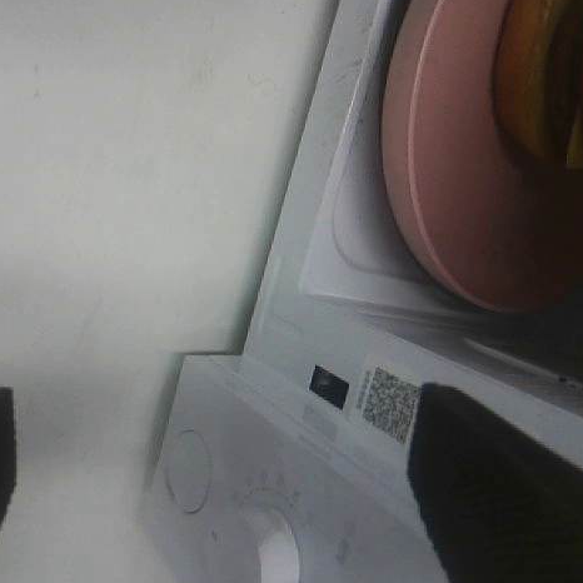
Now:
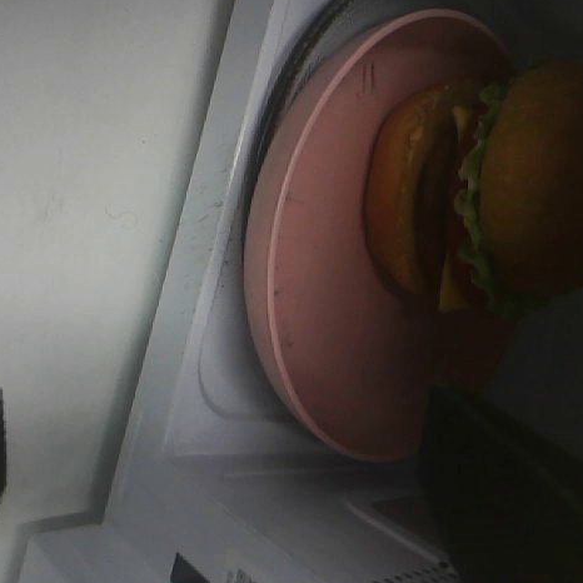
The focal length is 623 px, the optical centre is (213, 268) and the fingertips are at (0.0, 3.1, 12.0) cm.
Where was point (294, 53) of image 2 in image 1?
out of view
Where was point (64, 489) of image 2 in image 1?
[207, 332]
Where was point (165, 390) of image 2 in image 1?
[302, 237]
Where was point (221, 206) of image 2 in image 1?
[360, 64]
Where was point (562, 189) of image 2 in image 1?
out of view
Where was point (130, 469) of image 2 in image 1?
[270, 305]
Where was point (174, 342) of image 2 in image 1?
[311, 193]
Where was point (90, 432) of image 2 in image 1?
[230, 285]
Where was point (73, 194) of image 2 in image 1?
[222, 59]
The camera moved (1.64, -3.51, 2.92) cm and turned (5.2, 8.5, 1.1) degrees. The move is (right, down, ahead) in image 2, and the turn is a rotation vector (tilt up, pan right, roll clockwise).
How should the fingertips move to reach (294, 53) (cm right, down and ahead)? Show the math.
Match in image 1: out of view, so can't triangulate
Depth ≈ 26.1 cm
Right of the camera = (x - centre x) * depth / focal length = (294 - 213) * 26.1 / 623 = 3.4 cm
Down from the camera = (y - centre y) * depth / focal length = (53 - 268) * 26.1 / 623 = -9.0 cm
Offset = (right, down, depth) - fingertips = (3.4, -9.0, 26.1) - (0.0, 3.1, 12.0) = (3.4, -12.1, 14.1) cm
Is that point where the fingertips would close? no
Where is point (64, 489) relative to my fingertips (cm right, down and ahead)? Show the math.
Match in image 1: (207, 332)
Lens distortion: small
With the camera's turn undone = (207, 332) rotated by (-5.2, -8.5, -1.1) degrees = (115, 392)
Disparity in y = 392 - 489 = -97 px
Pixels from centre = 392 - 268 = 124 px
Depth = (focal length * move down - pixels from centre * move ahead) / disparity = (623 * (-3.51) - 124 * 2.92) / (-97) = (-2186.73 - 362.08) / (-97) = -2548.81 / (-97) = 26.3 cm
Right of the camera ≈ -6.2 cm
Down from the camera ≈ 9.2 cm
Offset = (right, down, depth) - fingertips = (-6.2, 9.2, 26.3) - (0.0, 3.1, 12.0) = (-6.2, 6.1, 14.3) cm
Is that point where the fingertips would close? no
